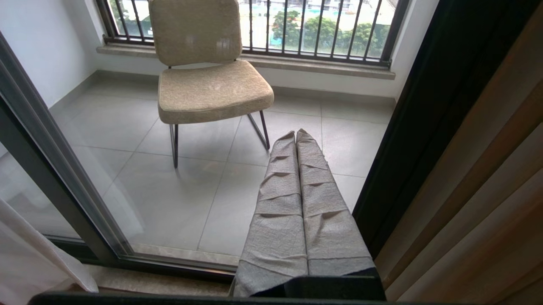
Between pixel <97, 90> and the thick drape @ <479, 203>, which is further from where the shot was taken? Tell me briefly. Pixel <97, 90> is the more distant one.
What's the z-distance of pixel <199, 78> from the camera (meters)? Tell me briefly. Pixel <199, 78> sits about 1.53 m away.
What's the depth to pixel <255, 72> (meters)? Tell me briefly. Roughly 1.58 m.
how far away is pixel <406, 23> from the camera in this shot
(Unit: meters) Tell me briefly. I'd estimate 1.66 m.
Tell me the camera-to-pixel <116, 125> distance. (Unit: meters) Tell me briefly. 1.74 m or so.
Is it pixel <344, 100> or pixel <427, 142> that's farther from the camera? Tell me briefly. My answer is pixel <344, 100>.
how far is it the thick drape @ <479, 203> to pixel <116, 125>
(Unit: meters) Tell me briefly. That's roughly 1.88 m.
